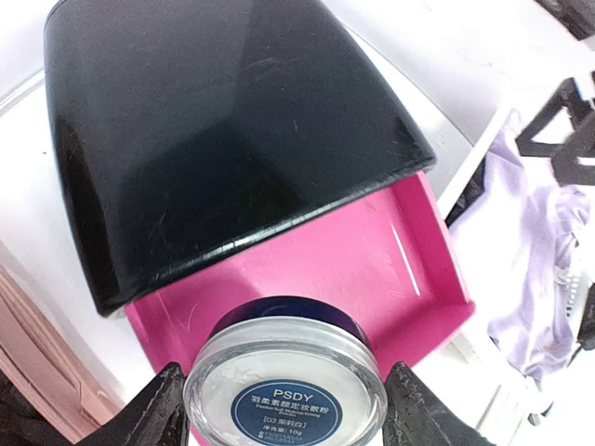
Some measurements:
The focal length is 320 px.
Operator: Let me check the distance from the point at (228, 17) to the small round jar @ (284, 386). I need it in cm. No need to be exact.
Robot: Approximately 17 centimetres.
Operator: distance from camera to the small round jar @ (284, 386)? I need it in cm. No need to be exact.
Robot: Approximately 7 centimetres.
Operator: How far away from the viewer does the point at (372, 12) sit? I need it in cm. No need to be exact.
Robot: Approximately 44 centimetres.
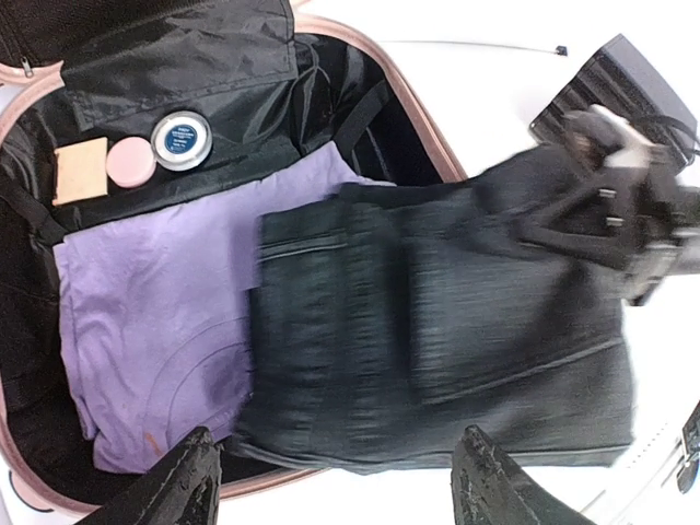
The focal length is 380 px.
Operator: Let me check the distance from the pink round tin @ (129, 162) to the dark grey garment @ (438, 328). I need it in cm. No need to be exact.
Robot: Approximately 33 centimetres.
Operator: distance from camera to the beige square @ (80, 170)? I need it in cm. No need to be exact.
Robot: Approximately 32 centimetres.
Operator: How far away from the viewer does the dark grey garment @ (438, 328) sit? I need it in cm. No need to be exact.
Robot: Approximately 19 centimetres.
